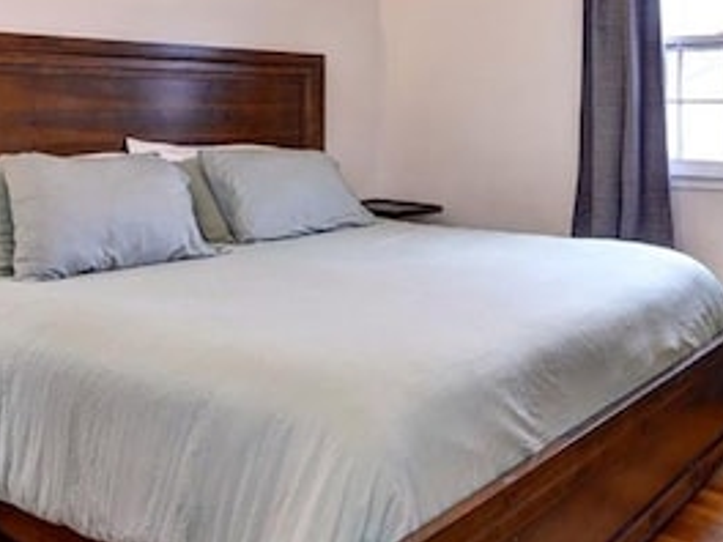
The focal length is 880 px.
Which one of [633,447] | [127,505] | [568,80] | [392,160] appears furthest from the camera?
[392,160]

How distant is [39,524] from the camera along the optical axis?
89.2 inches

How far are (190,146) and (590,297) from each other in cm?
205

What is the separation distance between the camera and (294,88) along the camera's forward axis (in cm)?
423

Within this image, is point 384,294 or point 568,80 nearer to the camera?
point 384,294

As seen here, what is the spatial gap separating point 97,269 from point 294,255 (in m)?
0.61

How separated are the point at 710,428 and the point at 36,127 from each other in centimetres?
256

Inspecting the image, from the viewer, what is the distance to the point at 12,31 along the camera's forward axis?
3200mm

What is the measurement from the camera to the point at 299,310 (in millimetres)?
2112

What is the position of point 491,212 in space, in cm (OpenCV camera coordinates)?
(66, -30, 435)

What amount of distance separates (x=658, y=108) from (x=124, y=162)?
2177 mm

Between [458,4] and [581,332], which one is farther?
[458,4]

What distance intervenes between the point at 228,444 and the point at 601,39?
2.74 metres

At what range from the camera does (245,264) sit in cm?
275

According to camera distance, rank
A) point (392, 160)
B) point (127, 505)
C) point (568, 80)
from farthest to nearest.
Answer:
point (392, 160)
point (568, 80)
point (127, 505)

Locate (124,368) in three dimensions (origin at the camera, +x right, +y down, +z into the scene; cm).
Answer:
(-49, 20, 191)

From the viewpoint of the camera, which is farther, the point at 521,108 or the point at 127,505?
the point at 521,108

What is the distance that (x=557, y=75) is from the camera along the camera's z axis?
4.02 metres

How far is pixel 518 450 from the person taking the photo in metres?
1.82

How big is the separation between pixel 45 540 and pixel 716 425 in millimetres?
1947

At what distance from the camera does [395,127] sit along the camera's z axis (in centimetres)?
469

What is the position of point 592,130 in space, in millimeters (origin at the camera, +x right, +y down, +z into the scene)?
(1022, -623, 3757)

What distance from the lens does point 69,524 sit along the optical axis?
2042 mm
